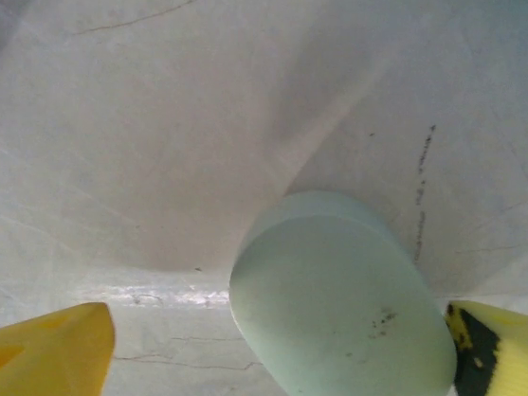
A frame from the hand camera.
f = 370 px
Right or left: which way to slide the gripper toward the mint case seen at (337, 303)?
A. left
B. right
B
